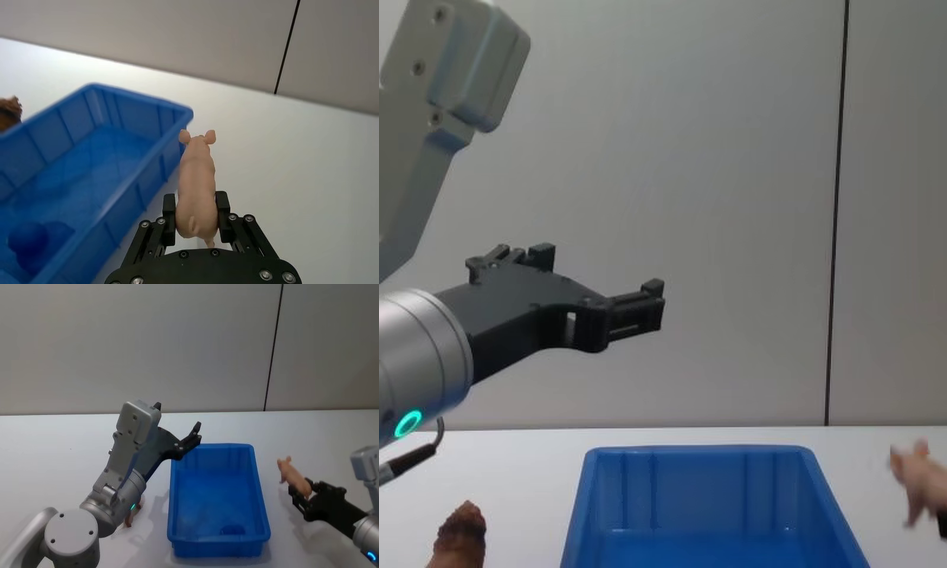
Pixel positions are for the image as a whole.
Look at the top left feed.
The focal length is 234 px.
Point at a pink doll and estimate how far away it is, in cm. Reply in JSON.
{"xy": [195, 177], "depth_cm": 16.6}
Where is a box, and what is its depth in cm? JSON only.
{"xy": [136, 101], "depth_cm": 32.4}
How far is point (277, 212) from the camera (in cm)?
26.6
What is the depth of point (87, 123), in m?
0.36
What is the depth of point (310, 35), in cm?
38.3
